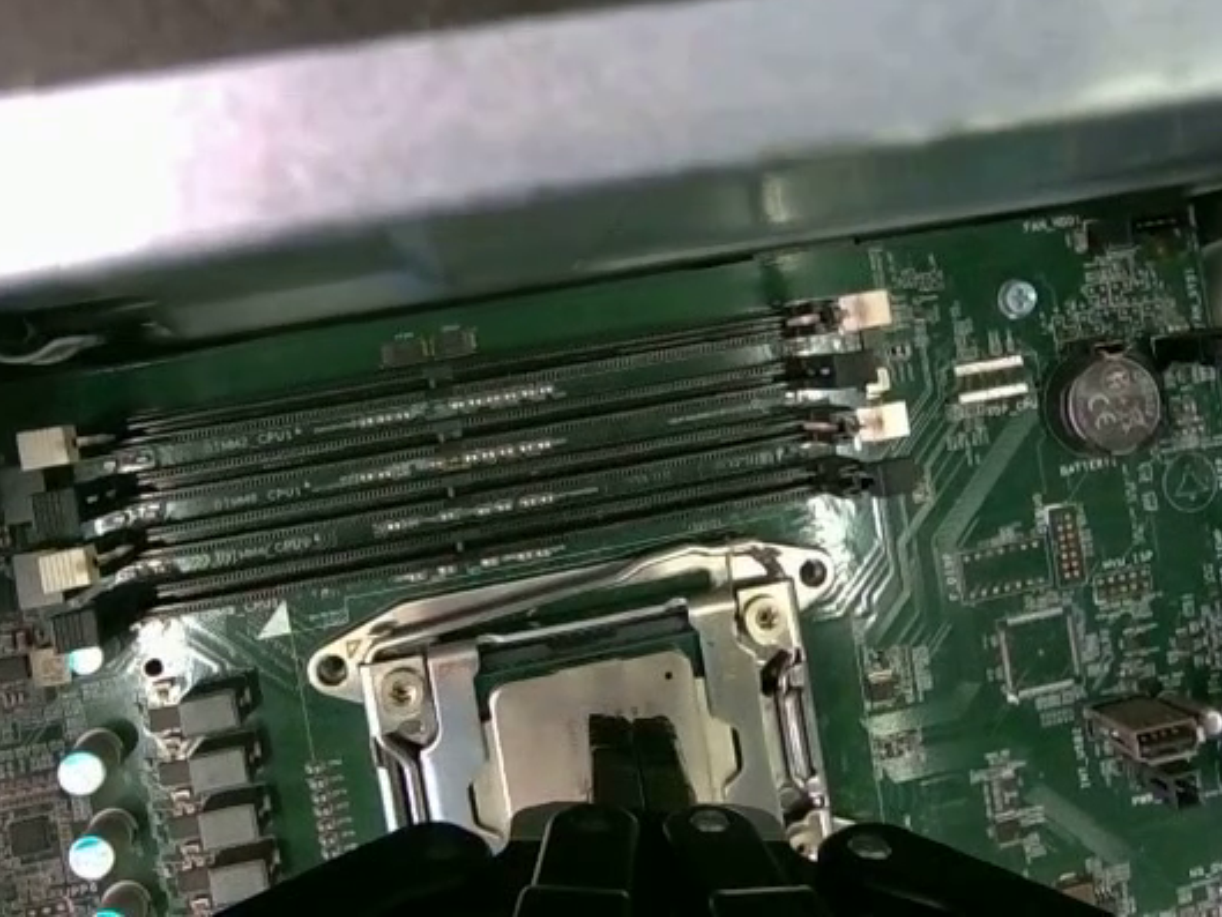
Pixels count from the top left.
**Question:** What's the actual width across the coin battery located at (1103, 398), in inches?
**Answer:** 0.9 in

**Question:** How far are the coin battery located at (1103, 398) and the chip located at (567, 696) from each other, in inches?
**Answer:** 4.8 in

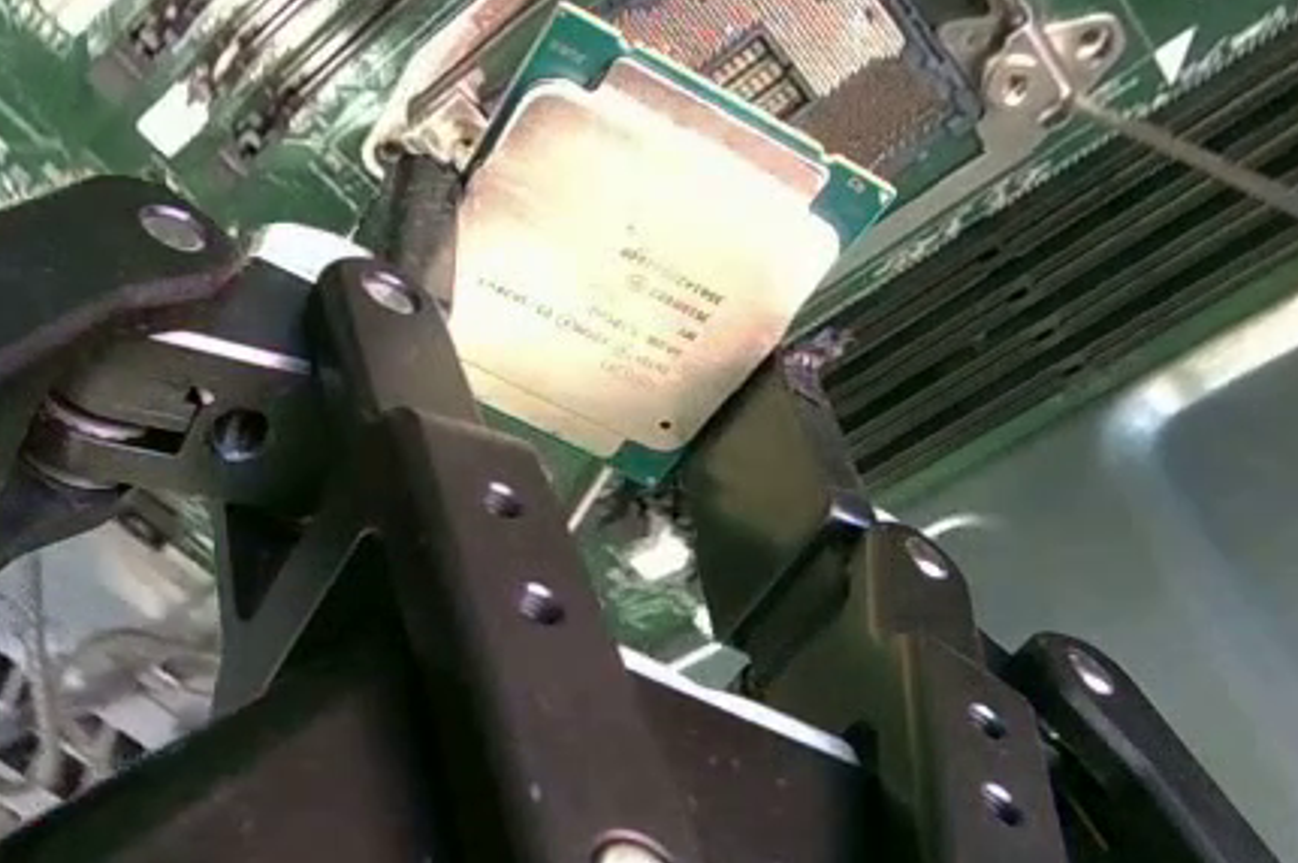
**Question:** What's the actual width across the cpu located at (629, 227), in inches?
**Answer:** 1.7 in

